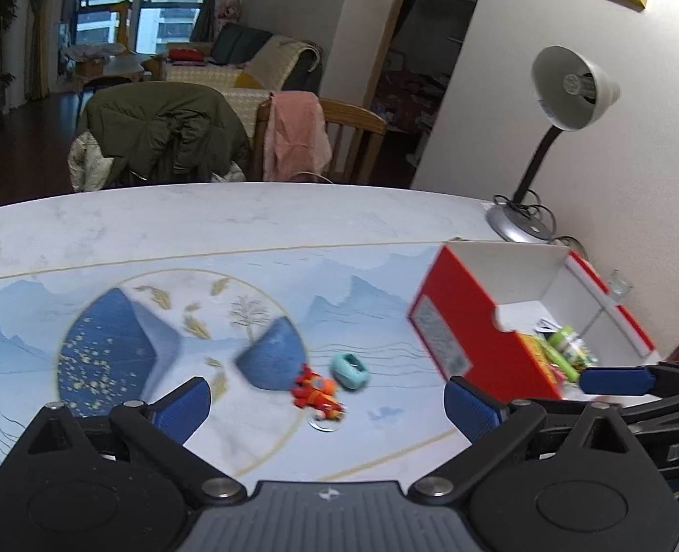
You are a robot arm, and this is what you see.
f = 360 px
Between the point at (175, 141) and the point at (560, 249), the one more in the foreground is the point at (560, 249).
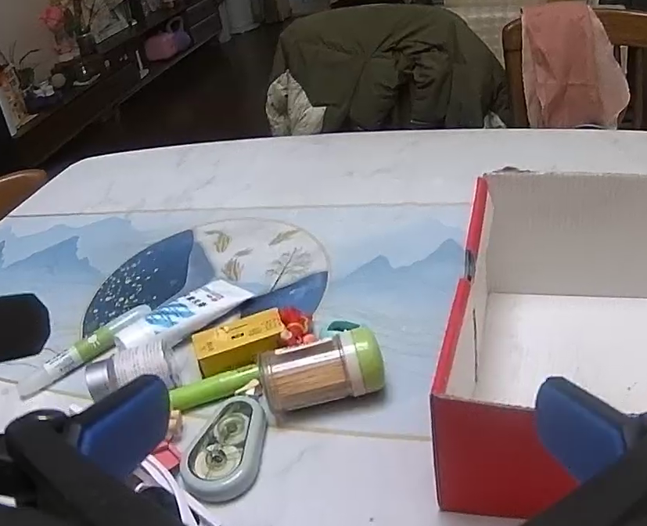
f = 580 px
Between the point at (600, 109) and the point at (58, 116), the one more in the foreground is the point at (600, 109).
